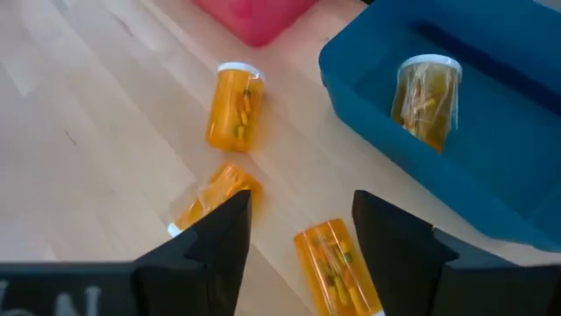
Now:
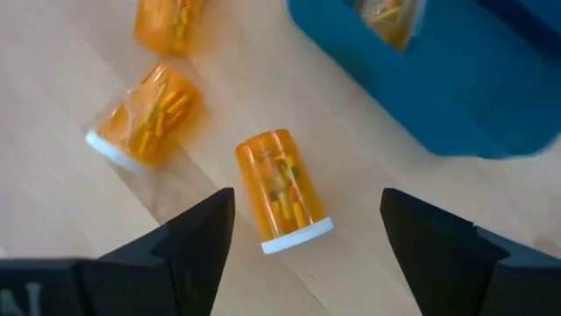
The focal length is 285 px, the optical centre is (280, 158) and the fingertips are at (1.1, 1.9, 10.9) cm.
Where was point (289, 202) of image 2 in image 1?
[345, 287]
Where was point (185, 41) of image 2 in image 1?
[245, 139]
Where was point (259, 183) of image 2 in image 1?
[315, 268]
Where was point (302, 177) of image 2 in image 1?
[356, 263]
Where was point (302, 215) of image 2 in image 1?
[360, 303]
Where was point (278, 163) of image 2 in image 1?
[333, 249]
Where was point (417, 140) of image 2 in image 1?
[469, 223]
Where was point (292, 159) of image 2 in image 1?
[345, 245]
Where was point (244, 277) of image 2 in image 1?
out of view
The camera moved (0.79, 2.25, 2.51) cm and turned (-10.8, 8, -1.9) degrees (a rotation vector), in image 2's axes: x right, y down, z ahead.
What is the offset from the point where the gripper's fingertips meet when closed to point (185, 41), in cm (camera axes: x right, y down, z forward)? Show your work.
Match in image 1: (245, 139)
Lens distortion: small
Without the rotation = (245, 139) rotated by (10.8, -8, 1.9) degrees = (203, 80)
Disparity in y = 80 − 41 = 39 px
Pixels from centre = 80 − 158 = -78 px
Depth = (focal length × move down − pixels from centre × move ahead) ÷ disparity = (285 × 2.25 − (-78) × 2.51) ÷ 39 = (641.25 − (-195.78)) ÷ 39 = 837.03 ÷ 39 = 21.5 cm
Right of the camera = (x − centre x) × depth ÷ focal length = (185 − 280) × 21.5 ÷ 285 = -7.2 cm
Down from the camera = (y − centre y) × depth ÷ focal length = (41 − 158) × 21.5 ÷ 285 = -8.8 cm
From the fingertips = (right, down, depth) − fingertips = (-7.2, -8.8, 21.5) − (1.1, 1.9, 10.9) = (-8.3, -10.7, 10.6) cm
Is that point where the fingertips would close? no
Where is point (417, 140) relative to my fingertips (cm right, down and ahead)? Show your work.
Match in image 1: (469, 223)
Lens distortion: small
Without the rotation = (469, 223) rotated by (10.8, -8, 1.9) degrees = (411, 170)
Disparity in y = 170 − 140 = 30 px
Pixels from centre = 170 − 158 = 12 px
Depth = (focal length × move down − pixels from centre × move ahead) ÷ disparity = (285 × 2.25 − 12 × 2.51) ÷ 30 = (641.25 − 30.12) ÷ 30 = 611.13 ÷ 30 = 20.4 cm
Right of the camera = (x − centre x) × depth ÷ focal length = (417 − 280) × 20.4 ÷ 285 = 9.8 cm
Down from the camera = (y − centre y) × depth ÷ focal length = (140 − 158) × 20.4 ÷ 285 = -1.3 cm
From the fingertips = (right, down, depth) − fingertips = (9.8, -1.3, 20.4) − (1.1, 1.9, 10.9) = (8.7, -3.2, 9.5) cm
Is that point where the fingertips would close? no
